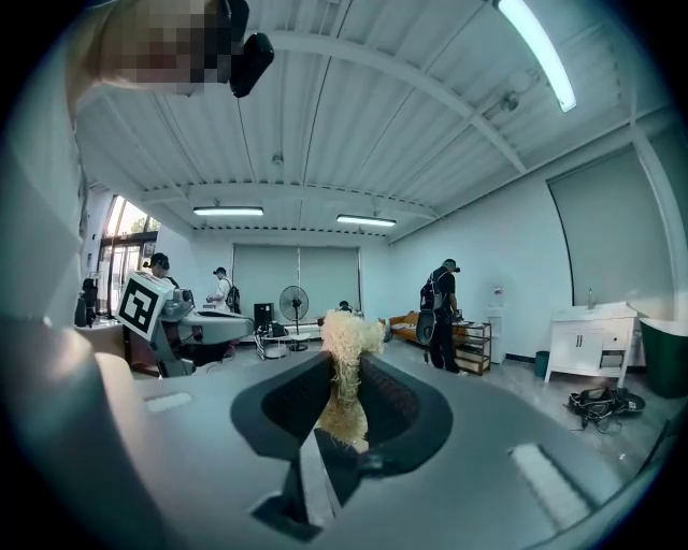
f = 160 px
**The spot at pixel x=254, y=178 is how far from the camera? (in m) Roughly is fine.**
1.95 m

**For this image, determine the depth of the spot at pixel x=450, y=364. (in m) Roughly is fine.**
1.73 m

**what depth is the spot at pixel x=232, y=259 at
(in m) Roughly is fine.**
3.62 m

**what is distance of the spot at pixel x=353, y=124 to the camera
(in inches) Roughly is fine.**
50 in

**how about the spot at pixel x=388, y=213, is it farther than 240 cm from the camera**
yep

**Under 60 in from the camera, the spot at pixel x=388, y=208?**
nope

